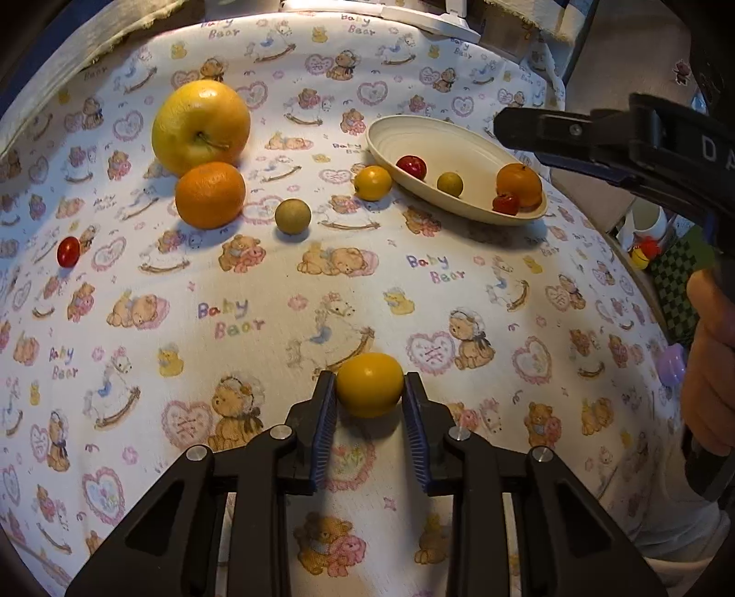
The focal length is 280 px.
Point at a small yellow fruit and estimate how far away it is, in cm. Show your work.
Location: (370, 385)
Opposite edges: (369, 352), (369, 418)
Size in pixels = 418 − 352 = 66 px
True size ≈ 2.7 cm
Depth = focal length × true size / size in pixels = 280 × 2.7 / 66 = 11.5 cm
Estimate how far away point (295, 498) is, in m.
0.099
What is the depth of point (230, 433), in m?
0.109
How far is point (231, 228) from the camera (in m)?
0.174
